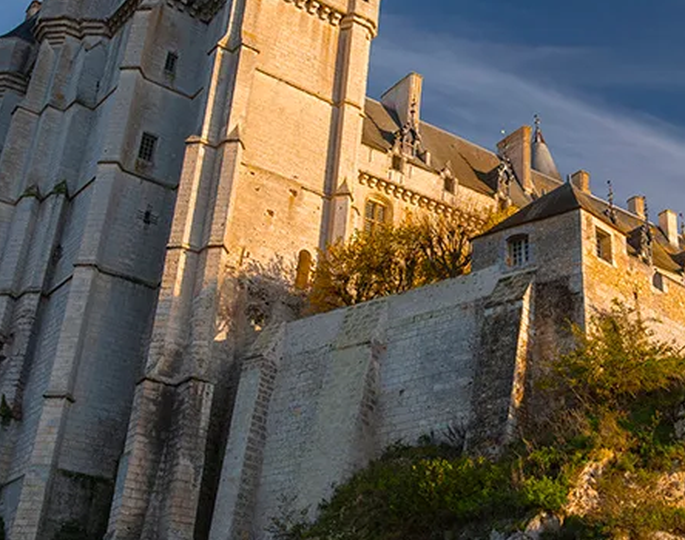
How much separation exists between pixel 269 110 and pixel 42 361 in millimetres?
8936

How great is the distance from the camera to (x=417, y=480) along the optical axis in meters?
18.1

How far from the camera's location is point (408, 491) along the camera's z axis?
1805 cm

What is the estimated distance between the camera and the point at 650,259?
108 ft

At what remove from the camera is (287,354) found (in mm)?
23938

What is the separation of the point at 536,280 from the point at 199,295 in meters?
8.53

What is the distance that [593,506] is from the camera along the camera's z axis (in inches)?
655

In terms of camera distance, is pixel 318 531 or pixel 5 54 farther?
pixel 5 54

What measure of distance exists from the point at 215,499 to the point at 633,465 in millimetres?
9489

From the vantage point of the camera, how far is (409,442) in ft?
67.2

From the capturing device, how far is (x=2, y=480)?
2671cm

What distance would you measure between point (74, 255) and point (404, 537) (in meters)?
14.3

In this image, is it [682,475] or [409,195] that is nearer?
[682,475]

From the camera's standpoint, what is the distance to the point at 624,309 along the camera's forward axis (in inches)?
808

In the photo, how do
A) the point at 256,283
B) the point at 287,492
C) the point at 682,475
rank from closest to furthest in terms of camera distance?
the point at 682,475
the point at 287,492
the point at 256,283

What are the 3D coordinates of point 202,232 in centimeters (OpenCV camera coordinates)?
(-345, -94, 2647)

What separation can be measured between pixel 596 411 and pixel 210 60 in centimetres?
1602

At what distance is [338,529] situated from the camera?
757 inches

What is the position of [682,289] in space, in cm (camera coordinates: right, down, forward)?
(720, 41, 2257)

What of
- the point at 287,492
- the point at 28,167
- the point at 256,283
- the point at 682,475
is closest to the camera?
the point at 682,475

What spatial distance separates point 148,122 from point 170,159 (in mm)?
1233

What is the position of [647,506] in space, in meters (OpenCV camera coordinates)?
(4.64, 3.60, 16.40)

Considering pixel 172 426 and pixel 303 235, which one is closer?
pixel 172 426
